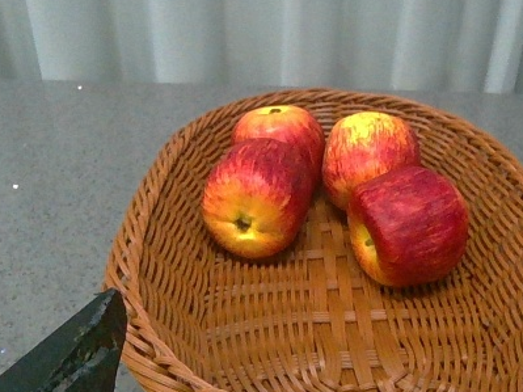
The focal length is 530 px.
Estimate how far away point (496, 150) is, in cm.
36.6
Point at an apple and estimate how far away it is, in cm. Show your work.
Location: (408, 213)
Endpoints: (349, 236), (468, 216)
Size in the image = √((468 - 349)² + (236 - 216)²) = 121 px
True size ≈ 7.1 cm
Distance from the camera = focal length × true size / size in the image = 530 × 7.1 / 121 = 31.1 cm
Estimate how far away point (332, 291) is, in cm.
31.7
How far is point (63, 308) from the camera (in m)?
0.314
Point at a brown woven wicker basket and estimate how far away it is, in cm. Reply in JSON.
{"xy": [349, 383], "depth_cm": 25.7}
